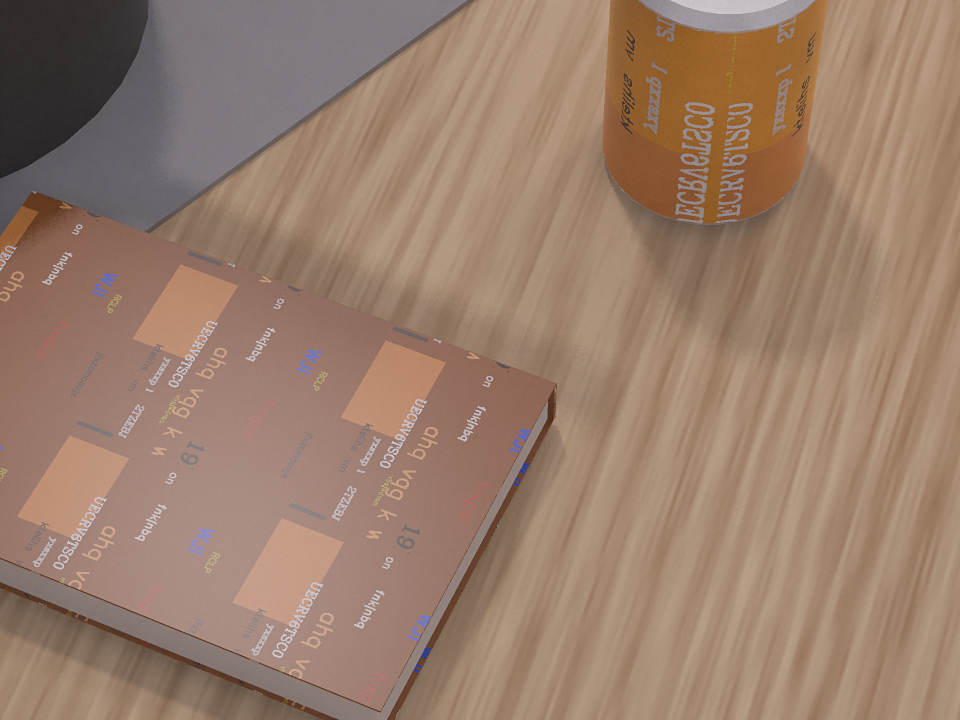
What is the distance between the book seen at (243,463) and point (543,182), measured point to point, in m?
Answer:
approx. 0.173 m
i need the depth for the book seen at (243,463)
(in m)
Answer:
approx. 0.940 m
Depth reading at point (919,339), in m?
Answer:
approx. 1.000 m
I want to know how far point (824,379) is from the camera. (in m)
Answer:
approx. 0.990 m
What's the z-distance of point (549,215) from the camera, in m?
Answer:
approx. 1.032 m
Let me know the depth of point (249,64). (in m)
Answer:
approx. 1.070 m
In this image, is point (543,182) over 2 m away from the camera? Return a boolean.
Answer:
false
